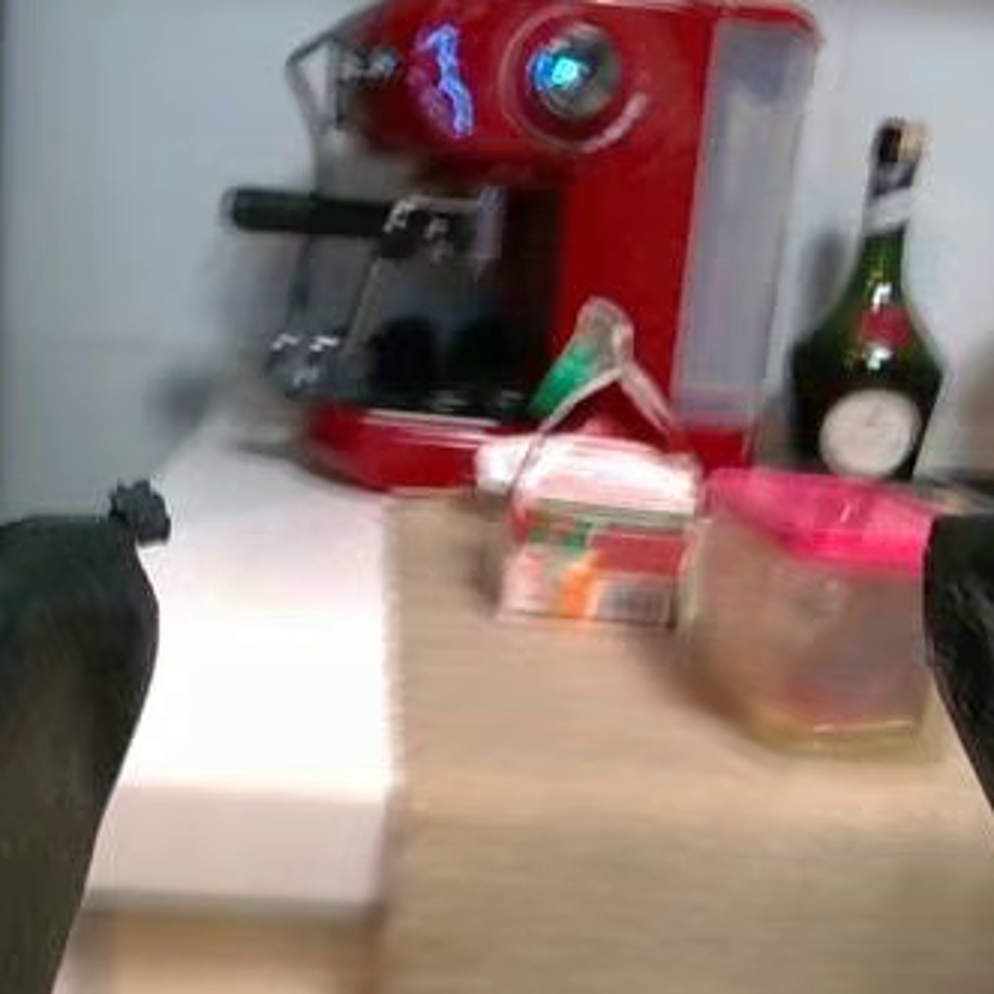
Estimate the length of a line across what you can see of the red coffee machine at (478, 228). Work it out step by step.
True size ≈ 32.5 cm
Edge pixels: (234, 190), (780, 276)
Apparent size = √((780 - 234)² + (276 - 190)²) = 553 px
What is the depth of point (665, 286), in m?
0.662
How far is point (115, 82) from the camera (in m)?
0.852
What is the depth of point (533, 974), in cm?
30.7
